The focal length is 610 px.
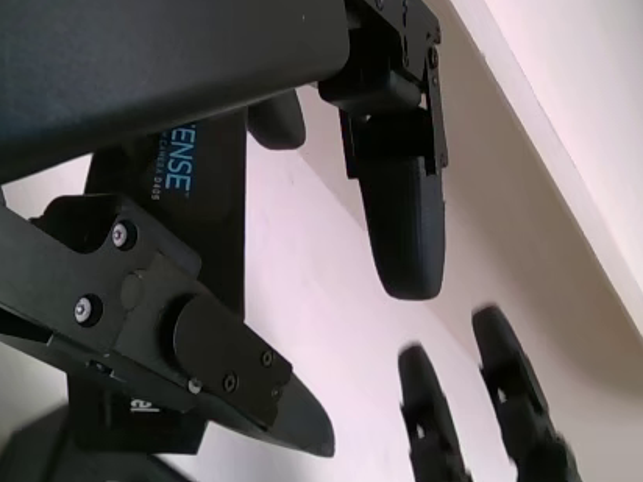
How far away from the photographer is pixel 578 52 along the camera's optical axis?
0.55 metres

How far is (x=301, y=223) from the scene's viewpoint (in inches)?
19.75

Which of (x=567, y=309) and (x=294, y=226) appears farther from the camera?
(x=567, y=309)

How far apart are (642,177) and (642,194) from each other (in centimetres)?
2.2

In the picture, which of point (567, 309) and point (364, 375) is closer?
point (364, 375)

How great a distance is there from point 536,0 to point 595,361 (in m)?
0.47

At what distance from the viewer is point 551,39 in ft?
1.78

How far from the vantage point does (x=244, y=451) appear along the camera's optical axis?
0.32 metres

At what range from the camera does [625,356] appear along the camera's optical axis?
2.519 feet

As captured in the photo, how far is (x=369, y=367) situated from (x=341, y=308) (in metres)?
0.05

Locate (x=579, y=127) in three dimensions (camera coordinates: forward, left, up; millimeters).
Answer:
(598, -251, 112)

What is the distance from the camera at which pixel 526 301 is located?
719mm

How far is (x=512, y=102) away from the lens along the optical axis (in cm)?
52.9

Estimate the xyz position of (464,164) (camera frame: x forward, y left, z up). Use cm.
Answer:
(59.7, -13.8, 7.5)

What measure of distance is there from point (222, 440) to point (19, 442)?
4.84 inches

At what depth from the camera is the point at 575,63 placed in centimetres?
55.8

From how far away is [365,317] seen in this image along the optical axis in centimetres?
53.6

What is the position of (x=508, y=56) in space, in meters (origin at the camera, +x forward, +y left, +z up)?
(0.504, -0.155, 0.153)

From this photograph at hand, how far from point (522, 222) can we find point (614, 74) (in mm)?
167

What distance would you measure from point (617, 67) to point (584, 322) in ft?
1.01
